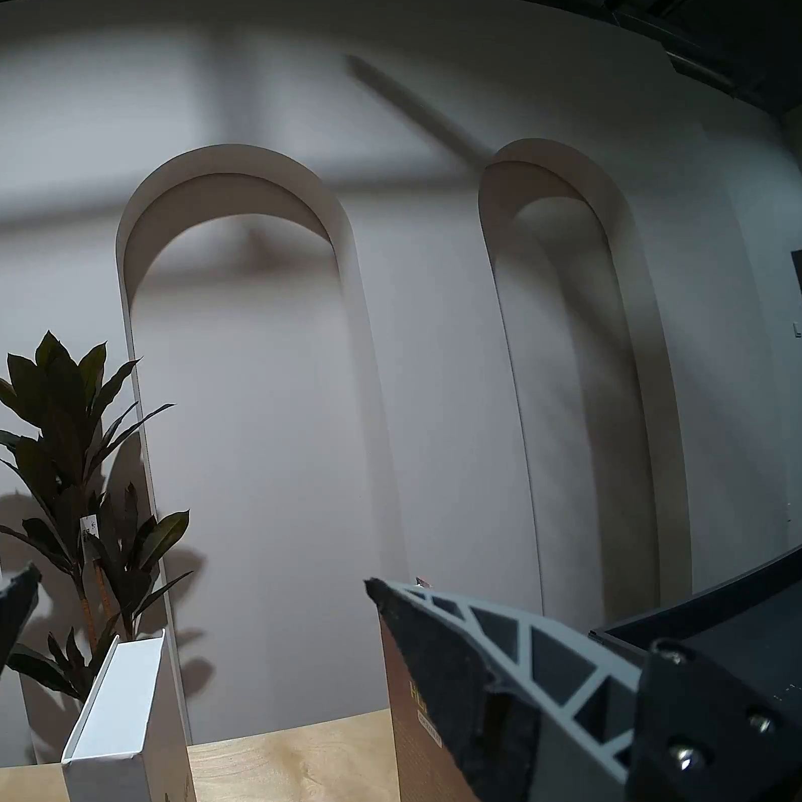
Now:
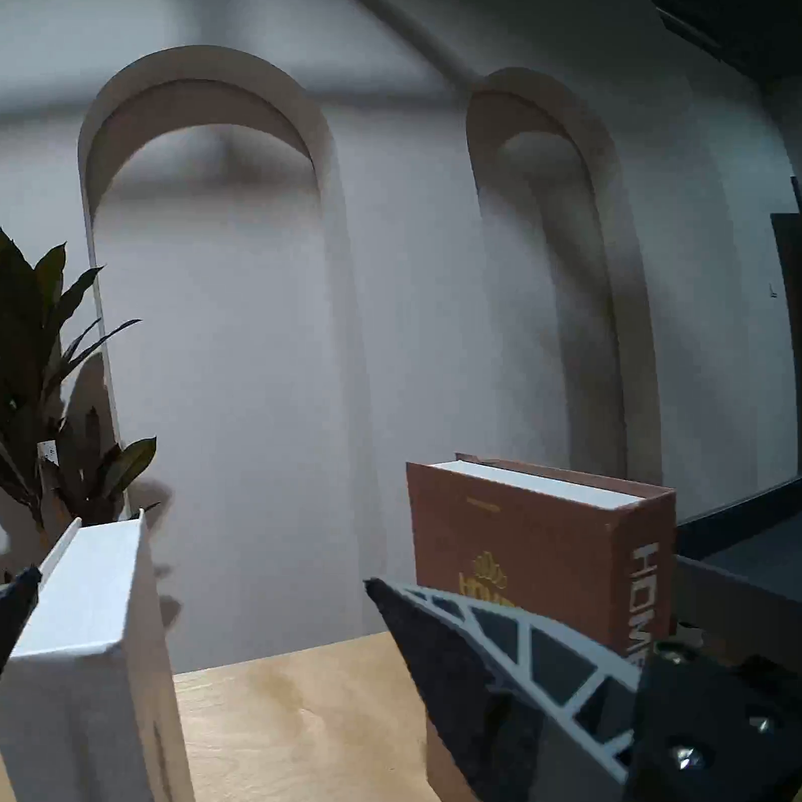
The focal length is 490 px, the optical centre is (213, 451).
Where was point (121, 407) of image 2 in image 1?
[155, 480]
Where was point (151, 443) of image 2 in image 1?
[184, 516]
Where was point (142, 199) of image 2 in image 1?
[176, 287]
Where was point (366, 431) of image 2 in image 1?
[391, 499]
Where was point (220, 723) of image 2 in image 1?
[235, 789]
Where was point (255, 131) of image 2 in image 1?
[278, 219]
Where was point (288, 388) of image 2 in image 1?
[314, 458]
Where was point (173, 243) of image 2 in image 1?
[204, 326]
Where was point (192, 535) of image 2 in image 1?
[224, 600]
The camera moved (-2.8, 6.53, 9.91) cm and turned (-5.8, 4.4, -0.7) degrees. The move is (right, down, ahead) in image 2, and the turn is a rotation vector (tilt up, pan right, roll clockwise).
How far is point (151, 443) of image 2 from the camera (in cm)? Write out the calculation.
Same point in image 1: (184, 516)
Lens distortion: small
Without the rotation = (184, 516) rotated by (5.8, -4.4, 0.7) degrees = (146, 466)
Disparity in y = 466 - 443 = 23 px
Pixels from centre = 466 - 451 = 15 px
Depth = (focal length * move down - pixels from centre * move ahead) / disparity = (490 * 6.53 - 15 * 9.91) / 23 = (3199.7 - 148.65) / 23 = 3051.05 / 23 = 132.7 cm
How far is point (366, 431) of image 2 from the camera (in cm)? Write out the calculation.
Same point in image 1: (391, 499)
Lens distortion: small
Without the rotation = (391, 499) rotated by (5.8, -4.4, 0.7) degrees = (348, 451)
Disparity in y = 451 - 431 = 20 px
Pixels from centre = 451 - 451 = 0 px
Depth = (focal length * move down - pixels from centre * move ahead) / disparity = (490 * 6.53 - 0 * 9.91) / 20 = (3199.7 - 0) / 20 = 3199.7 / 20 = 160.0 cm
